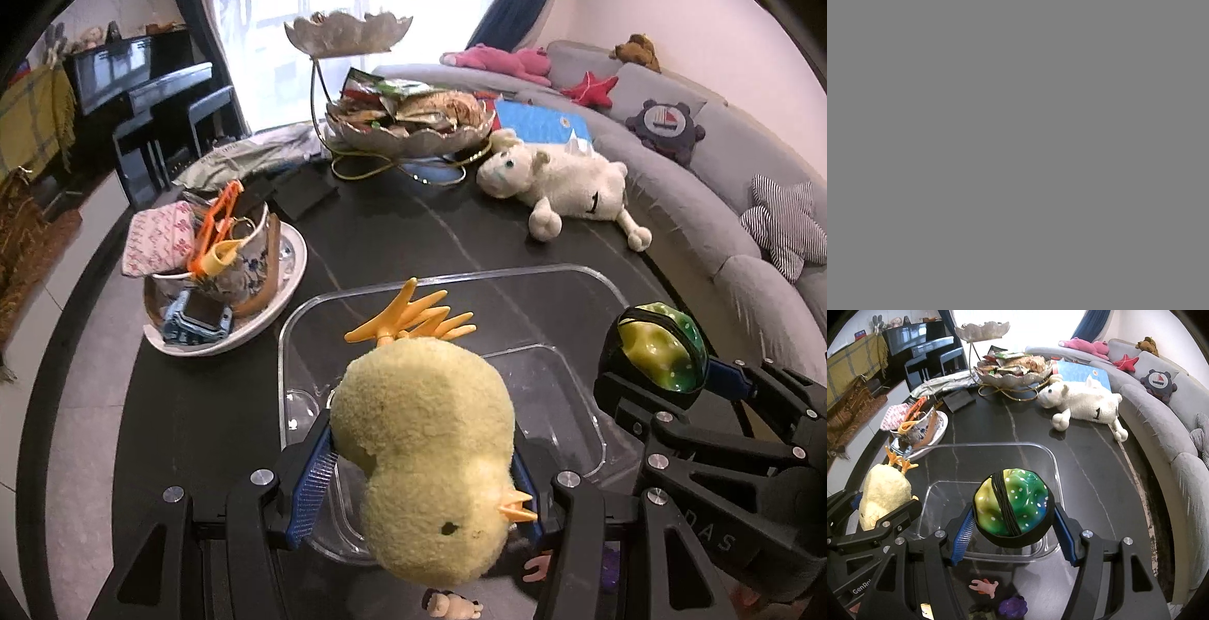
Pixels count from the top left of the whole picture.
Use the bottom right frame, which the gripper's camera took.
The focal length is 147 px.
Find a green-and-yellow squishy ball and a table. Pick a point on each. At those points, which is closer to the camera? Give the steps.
Green-and-yellow squishy ball: at (1013, 503), depth ≈ 8.5 cm
Table: at (994, 424), depth ≈ 38.5 cm
Comparison: 8.5 < 38.5
Closer: green-and-yellow squishy ball
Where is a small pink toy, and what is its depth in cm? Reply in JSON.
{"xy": [985, 586], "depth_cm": 15.1}
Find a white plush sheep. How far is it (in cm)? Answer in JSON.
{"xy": [1084, 403], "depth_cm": 35.2}
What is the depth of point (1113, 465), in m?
0.295
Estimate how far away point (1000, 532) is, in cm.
8.3
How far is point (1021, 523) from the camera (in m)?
0.082
